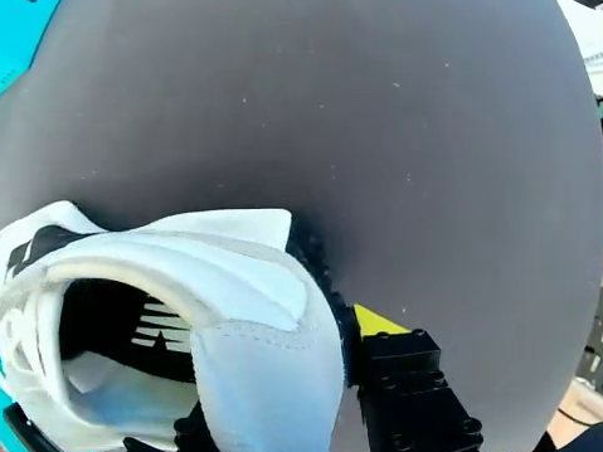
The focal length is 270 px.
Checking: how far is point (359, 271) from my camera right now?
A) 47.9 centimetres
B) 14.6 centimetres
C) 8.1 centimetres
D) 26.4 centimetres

B

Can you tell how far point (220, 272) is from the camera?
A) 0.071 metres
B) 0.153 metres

A

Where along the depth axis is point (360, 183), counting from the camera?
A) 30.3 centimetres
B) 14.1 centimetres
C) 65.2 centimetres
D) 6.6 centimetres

B

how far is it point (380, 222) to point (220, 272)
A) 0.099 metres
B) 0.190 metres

A

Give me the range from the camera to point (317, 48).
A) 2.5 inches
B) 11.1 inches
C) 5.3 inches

C

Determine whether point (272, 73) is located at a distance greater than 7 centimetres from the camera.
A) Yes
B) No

A

